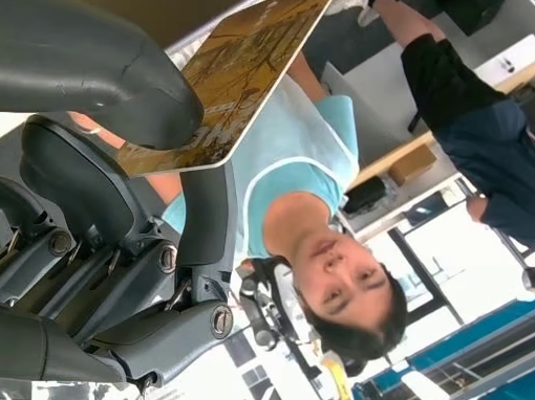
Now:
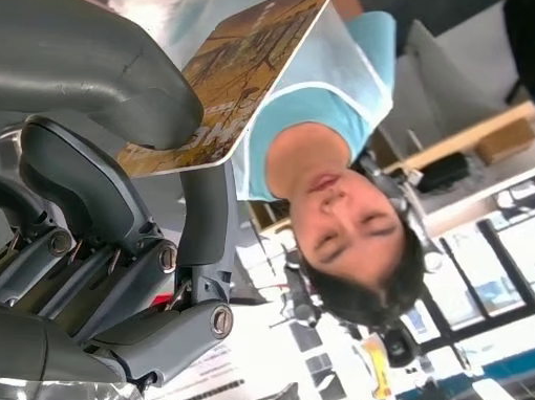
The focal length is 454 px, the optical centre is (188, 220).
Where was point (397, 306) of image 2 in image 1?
[390, 341]
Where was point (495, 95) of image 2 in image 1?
[399, 125]
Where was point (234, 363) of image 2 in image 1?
[180, 389]
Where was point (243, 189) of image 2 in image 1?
[243, 249]
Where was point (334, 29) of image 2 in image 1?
[307, 110]
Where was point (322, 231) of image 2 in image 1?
[328, 288]
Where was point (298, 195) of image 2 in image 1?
[300, 258]
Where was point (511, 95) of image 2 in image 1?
[412, 125]
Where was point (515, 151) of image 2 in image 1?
[420, 172]
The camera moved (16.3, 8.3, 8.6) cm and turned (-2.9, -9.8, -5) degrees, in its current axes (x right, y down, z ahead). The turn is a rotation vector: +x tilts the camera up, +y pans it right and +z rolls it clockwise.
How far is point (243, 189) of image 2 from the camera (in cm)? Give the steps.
In image 1: (243, 249)
Lens distortion: small
With the camera's turn undone = (243, 249) rotated by (2.9, 9.8, 5) degrees = (322, 235)
Parallax in x = 322 - 243 = 79 px
Pixels from centre = 322 - 188 = 134 px
Depth = (focal length * move right - pixels from centre * move ahead) / parallax = (454 * 16.3 - 134 * 8.6) / 79 = (7400.2 - 1152.4) / 79 = 6247.8 / 79 = 79.1 cm
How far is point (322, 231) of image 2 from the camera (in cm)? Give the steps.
In image 1: (328, 288)
Lens distortion: small
With the camera's turn undone = (328, 288) rotated by (2.9, 9.8, 5) degrees = (411, 285)
Parallax in x = 411 - 322 = 89 px
Pixels from centre = 411 - 188 = 223 px
Depth = (focal length * move right - pixels from centre * move ahead) / parallax = (454 * 16.3 - 223 * 8.6) / 89 = (7400.2 - 1917.8) / 89 = 5482.4 / 89 = 61.6 cm
